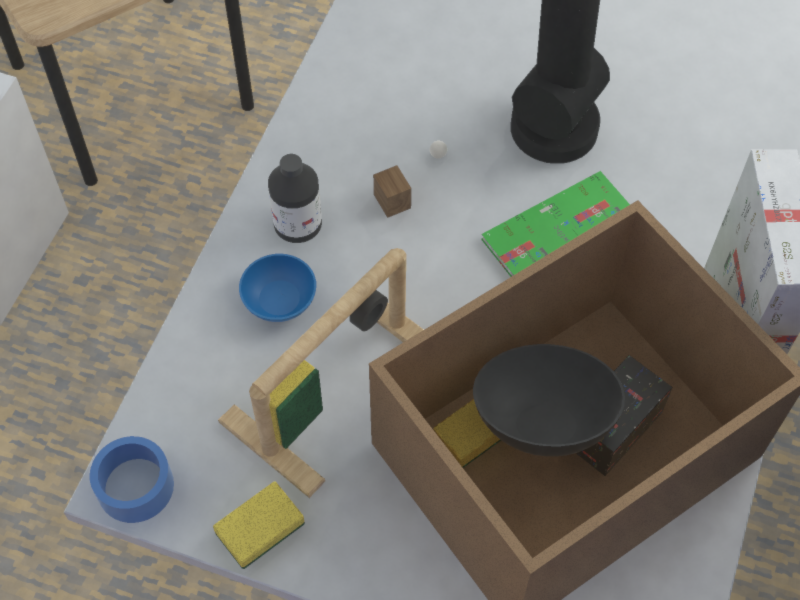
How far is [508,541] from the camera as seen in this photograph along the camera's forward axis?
132.7cm

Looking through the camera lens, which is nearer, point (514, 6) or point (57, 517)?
point (514, 6)

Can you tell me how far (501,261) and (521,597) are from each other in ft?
1.756

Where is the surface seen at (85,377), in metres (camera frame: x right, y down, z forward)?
(-0.609, 0.150, 2.442)

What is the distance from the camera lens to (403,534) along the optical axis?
1.561m

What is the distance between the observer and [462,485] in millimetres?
1359

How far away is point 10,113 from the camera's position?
2286 mm

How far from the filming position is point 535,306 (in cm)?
157.7

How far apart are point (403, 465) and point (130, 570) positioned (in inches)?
35.48

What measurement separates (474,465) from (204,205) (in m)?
1.231

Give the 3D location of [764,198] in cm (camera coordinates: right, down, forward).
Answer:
(42.0, -11.7, 145.2)

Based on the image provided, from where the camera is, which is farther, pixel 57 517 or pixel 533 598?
pixel 57 517

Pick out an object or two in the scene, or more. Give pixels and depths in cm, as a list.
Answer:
- bottle [295, 200]: 169.5 cm
- sponge [466, 434]: 158.7 cm

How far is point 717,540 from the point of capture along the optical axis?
155.9 cm

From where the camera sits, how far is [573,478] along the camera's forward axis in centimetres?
159.7

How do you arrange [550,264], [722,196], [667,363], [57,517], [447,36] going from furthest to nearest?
1. [57,517]
2. [447,36]
3. [722,196]
4. [667,363]
5. [550,264]

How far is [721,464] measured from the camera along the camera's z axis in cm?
149.1

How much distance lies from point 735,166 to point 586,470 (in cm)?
54.6
